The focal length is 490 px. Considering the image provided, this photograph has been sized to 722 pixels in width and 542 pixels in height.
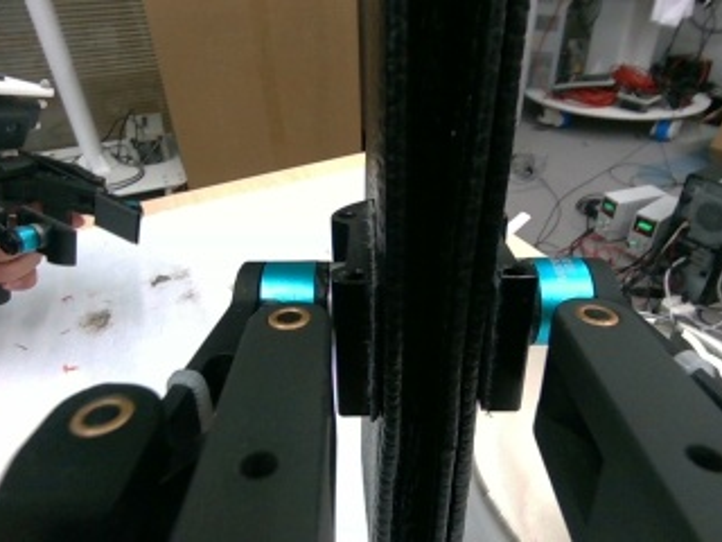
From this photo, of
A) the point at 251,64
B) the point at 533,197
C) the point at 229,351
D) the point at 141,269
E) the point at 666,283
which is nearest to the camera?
the point at 229,351

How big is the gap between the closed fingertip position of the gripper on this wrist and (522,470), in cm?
20.4

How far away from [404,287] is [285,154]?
1.964 meters

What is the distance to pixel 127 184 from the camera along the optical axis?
191.5 cm

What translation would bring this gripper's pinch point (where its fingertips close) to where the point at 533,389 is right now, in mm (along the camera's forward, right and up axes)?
(206, 101, -71)

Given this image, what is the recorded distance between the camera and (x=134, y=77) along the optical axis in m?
2.215

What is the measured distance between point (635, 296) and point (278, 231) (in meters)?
1.309

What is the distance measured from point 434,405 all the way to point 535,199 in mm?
2075

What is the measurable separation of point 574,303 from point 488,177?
0.025 metres

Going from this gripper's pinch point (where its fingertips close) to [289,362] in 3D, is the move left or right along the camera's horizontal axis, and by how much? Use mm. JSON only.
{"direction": "left", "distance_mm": 22}

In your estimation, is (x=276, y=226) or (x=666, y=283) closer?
(x=276, y=226)

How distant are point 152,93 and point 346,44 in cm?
101.1

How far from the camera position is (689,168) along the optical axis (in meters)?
2.188

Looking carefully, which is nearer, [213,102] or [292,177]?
[292,177]

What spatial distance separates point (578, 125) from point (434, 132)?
9.911 feet

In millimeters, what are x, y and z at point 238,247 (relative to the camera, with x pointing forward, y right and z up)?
(505, -125, 24)

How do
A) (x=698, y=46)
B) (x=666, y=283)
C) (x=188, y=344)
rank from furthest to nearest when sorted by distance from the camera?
1. (x=698, y=46)
2. (x=666, y=283)
3. (x=188, y=344)

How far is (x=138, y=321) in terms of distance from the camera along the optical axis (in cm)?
41.3

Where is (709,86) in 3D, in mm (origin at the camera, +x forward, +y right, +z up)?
(2692, 1976, 1042)

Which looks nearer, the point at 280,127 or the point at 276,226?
the point at 276,226

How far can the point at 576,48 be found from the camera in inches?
111.15

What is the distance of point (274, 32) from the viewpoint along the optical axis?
171.4 centimetres

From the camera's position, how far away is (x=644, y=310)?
1.413 meters

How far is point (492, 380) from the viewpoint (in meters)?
0.092

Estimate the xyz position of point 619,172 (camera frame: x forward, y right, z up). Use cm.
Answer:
(218.2, 117.5, 44.6)

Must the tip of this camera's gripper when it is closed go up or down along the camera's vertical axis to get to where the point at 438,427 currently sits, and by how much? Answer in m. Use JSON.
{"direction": "down", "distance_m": 0.022}

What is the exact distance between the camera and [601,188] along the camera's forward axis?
2.065m
